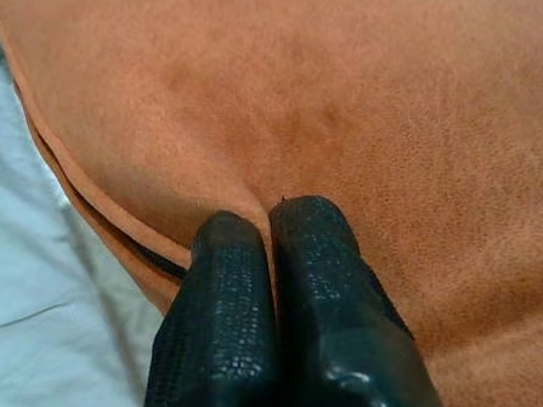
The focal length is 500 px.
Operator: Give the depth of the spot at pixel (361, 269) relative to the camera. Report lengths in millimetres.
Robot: 71 millimetres
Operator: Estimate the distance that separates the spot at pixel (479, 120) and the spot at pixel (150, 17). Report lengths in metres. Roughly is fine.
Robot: 0.10 metres
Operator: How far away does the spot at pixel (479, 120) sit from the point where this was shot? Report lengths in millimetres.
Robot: 118 millimetres
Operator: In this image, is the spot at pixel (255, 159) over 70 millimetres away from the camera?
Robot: Yes
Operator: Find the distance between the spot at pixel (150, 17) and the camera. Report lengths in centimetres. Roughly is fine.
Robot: 15 centimetres
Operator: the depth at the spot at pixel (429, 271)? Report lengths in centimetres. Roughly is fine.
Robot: 10 centimetres
